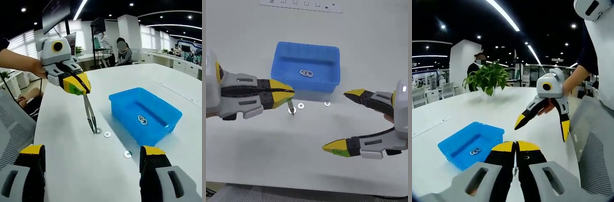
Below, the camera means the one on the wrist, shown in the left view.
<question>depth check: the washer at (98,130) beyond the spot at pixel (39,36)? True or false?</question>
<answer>False</answer>
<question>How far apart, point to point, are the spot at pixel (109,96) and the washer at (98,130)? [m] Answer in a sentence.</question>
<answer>Going straight from the spot at pixel (109,96) to the washer at (98,130) covers 0.095 meters.</answer>
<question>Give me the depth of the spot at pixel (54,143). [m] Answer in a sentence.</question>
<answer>The camera is separated from the spot at pixel (54,143) by 0.190 meters.</answer>
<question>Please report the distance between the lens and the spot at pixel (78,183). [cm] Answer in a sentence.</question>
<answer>Along the camera's viewing axis, the spot at pixel (78,183) is 11.6 centimeters out.</answer>
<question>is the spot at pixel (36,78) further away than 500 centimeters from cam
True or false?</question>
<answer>False</answer>
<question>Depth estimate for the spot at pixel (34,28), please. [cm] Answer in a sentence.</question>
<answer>The spot at pixel (34,28) is at a depth of 271.2 centimeters.</answer>
